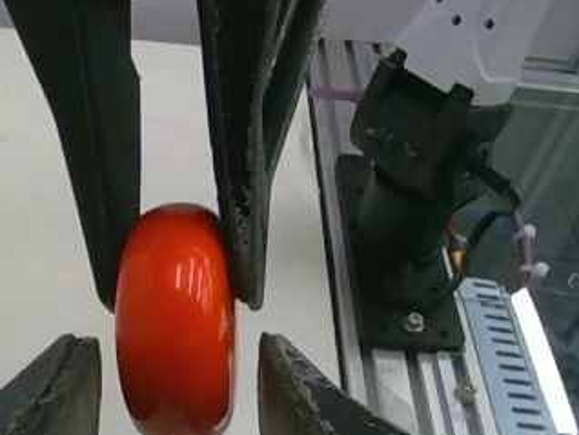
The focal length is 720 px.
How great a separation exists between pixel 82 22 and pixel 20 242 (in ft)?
1.31

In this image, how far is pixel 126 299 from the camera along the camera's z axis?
0.12m

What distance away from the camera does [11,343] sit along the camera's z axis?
16.58 inches

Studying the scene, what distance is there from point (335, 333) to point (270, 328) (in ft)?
0.15

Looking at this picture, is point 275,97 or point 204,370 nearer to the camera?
point 204,370

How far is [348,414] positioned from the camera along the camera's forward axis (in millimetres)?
100

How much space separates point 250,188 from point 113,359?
328 millimetres

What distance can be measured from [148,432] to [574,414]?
405mm

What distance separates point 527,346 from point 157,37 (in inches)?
18.56

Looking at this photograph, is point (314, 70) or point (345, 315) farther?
point (314, 70)

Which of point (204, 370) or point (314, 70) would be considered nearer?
point (204, 370)

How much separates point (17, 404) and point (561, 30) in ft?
2.62

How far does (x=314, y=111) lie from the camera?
2.197 ft

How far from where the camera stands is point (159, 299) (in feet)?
0.39

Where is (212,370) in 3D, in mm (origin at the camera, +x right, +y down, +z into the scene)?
(-14, 27, 123)

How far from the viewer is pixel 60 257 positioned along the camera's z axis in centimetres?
48.1

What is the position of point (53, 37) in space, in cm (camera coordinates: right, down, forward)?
(-4.0, -3.1, 11.8)

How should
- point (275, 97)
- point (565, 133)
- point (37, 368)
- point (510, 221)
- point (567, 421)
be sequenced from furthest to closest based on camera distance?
point (565, 133), point (510, 221), point (567, 421), point (275, 97), point (37, 368)

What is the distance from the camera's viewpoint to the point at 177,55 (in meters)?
0.70

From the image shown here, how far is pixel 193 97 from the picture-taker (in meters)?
0.65

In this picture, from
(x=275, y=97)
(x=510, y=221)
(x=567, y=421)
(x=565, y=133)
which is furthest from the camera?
(x=565, y=133)

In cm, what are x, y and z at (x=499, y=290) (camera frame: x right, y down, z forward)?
(15.0, 5.4, 54.5)

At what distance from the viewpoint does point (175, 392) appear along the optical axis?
121mm
